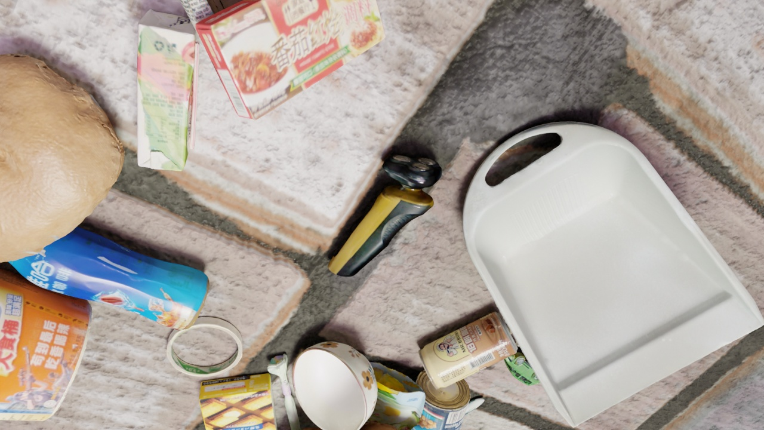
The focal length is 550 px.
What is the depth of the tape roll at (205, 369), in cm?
64.7
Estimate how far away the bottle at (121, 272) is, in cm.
53.2
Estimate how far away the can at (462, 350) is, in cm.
70.3
